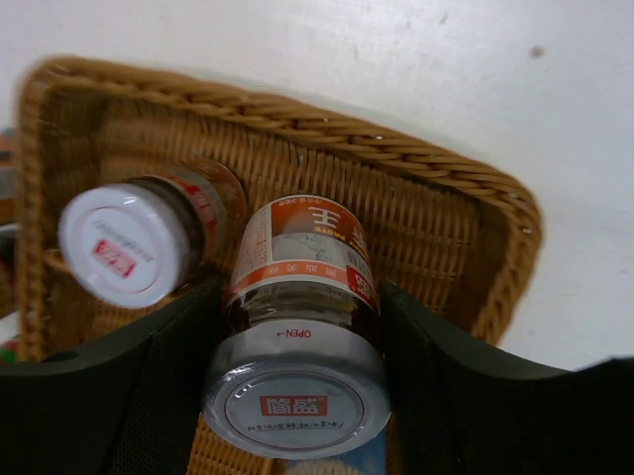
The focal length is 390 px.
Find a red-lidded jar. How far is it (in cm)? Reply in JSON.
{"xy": [295, 390], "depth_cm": 10.5}
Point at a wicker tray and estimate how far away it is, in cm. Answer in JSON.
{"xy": [452, 225], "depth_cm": 24.6}
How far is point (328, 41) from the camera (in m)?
0.233
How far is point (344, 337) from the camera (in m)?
0.107
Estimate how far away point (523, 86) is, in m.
0.223
